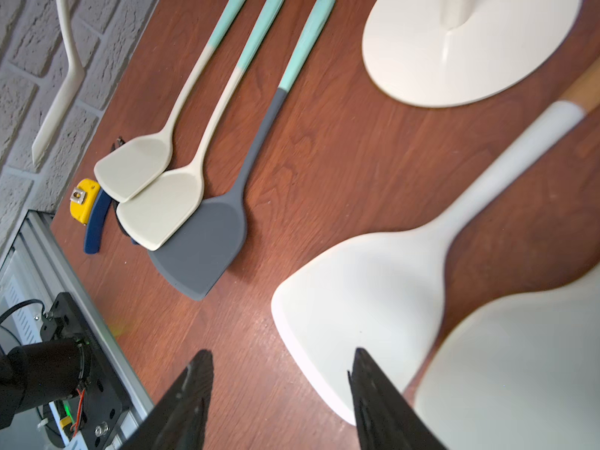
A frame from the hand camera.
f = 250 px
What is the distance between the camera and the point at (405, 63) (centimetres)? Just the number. 21.1
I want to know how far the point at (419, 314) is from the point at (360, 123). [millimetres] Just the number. 148
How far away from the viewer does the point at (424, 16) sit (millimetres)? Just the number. 213
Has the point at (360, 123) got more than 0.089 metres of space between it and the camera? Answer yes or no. Yes
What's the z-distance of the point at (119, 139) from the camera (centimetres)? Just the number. 32.5
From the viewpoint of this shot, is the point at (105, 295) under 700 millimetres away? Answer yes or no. Yes
